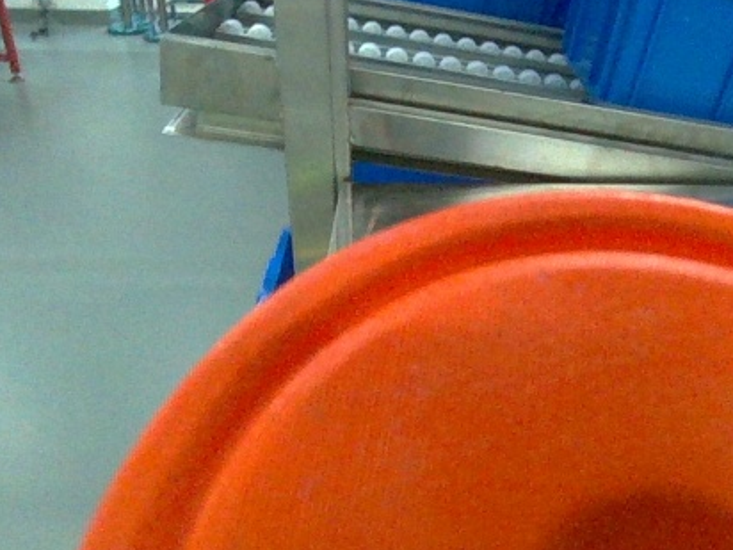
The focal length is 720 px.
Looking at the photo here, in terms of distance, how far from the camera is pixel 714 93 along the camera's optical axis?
2.552ft

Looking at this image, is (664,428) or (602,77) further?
(602,77)

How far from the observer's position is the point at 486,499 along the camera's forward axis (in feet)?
0.25

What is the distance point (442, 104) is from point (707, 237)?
0.69 m

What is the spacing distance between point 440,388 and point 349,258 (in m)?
0.02

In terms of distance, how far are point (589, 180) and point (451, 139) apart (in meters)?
0.16

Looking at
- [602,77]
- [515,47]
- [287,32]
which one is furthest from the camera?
[515,47]

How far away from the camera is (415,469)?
0.08 m

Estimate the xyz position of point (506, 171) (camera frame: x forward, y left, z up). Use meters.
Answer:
(0.755, -0.148, 0.111)

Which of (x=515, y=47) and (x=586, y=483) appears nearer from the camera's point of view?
(x=586, y=483)

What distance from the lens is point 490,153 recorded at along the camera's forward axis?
0.74 m

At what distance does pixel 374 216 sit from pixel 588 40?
16.80 inches

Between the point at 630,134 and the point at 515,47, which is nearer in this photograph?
the point at 630,134

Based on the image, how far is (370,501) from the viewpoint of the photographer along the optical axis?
75 millimetres

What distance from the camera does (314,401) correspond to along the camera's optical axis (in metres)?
0.08

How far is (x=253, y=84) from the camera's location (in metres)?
0.74

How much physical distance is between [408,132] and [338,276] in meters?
0.66

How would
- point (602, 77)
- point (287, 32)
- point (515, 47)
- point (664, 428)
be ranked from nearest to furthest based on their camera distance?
1. point (664, 428)
2. point (287, 32)
3. point (602, 77)
4. point (515, 47)

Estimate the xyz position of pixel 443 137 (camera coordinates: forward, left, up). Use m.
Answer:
(0.731, -0.079, 0.141)

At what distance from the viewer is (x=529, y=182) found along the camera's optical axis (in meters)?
0.74

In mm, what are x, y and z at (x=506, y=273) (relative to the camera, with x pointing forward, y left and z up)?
(81, -16, 0)

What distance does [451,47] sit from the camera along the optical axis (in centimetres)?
106.9
